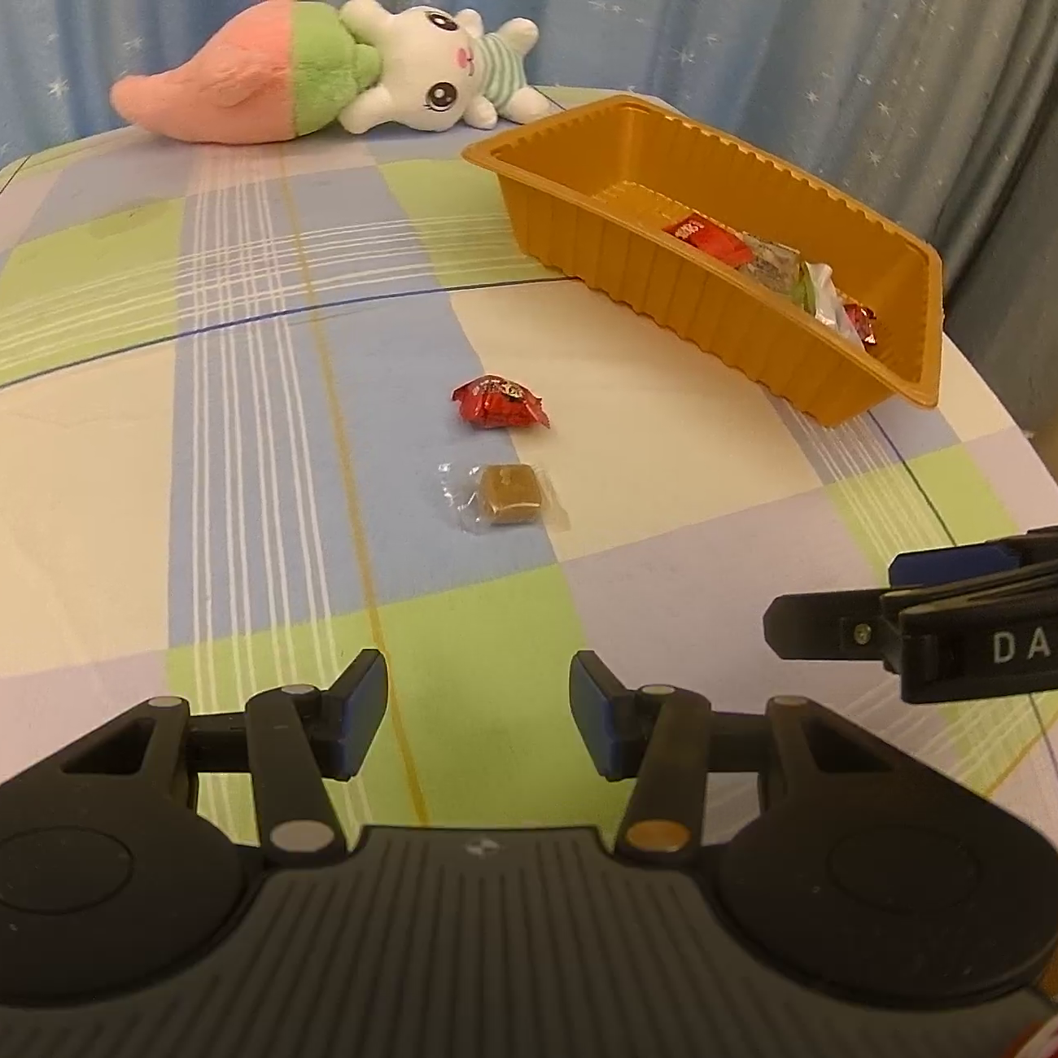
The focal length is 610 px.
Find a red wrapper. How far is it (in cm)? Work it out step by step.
Location: (494, 402)
Opposite edges: (458, 401), (540, 401)
Size in the image = 540 - 458 = 82 px
True size ~ 3.6 cm
Depth = focal length * true size / size in the image = 610 * 3.6 / 82 = 26.8 cm
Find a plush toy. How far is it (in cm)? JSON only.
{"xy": [281, 67], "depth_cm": 34.6}
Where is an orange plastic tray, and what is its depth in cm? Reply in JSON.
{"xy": [593, 181], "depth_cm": 38.5}
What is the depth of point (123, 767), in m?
0.076
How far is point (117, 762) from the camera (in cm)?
7.6
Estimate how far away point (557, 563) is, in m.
0.230
